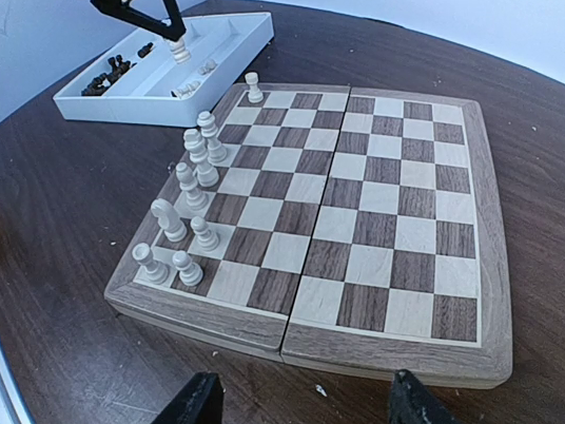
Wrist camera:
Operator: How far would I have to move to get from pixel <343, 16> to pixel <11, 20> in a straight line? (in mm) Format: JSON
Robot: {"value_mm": 663}
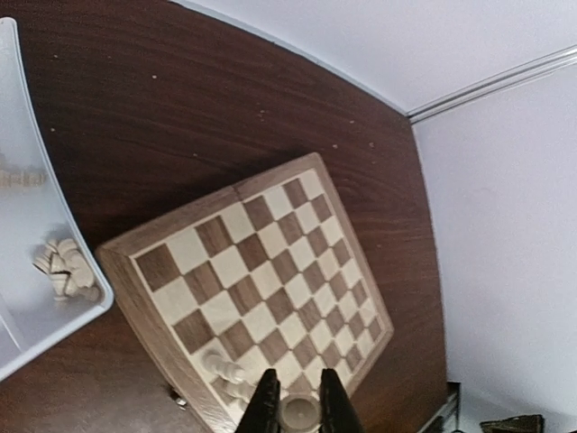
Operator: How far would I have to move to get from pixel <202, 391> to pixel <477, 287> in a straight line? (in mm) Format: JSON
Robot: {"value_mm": 646}
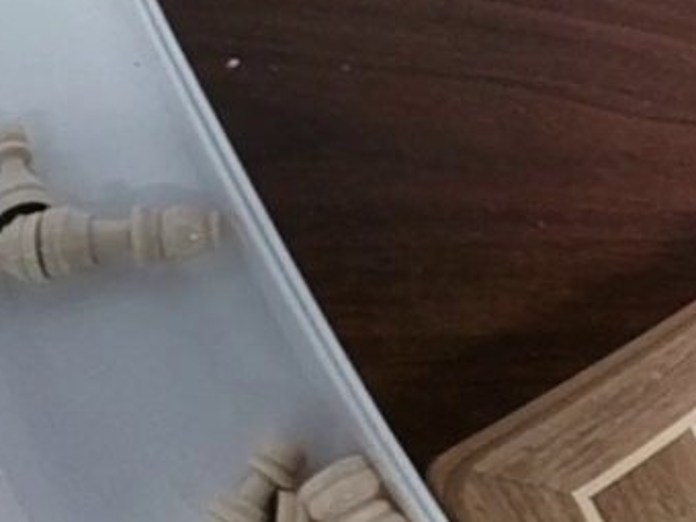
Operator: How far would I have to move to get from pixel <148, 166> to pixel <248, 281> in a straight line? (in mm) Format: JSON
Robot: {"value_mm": 39}
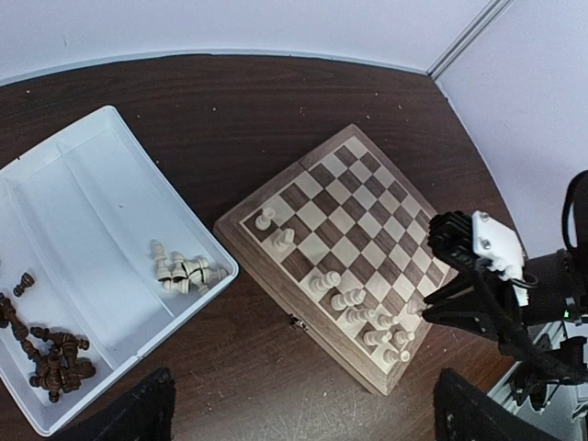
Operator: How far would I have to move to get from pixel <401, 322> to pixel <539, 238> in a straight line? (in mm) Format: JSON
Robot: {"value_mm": 535}
